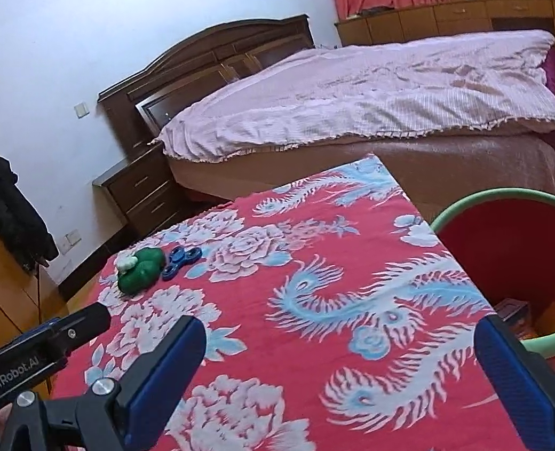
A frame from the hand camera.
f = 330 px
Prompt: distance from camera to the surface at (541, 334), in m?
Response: 0.364 m.

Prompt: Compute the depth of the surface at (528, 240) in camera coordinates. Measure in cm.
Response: 35.2 cm.

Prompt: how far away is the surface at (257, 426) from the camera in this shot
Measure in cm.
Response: 22.9 cm.

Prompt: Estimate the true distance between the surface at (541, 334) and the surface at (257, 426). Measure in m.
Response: 0.444 m.

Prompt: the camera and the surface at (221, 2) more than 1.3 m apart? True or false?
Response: True.

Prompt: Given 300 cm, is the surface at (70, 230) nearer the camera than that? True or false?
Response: True.

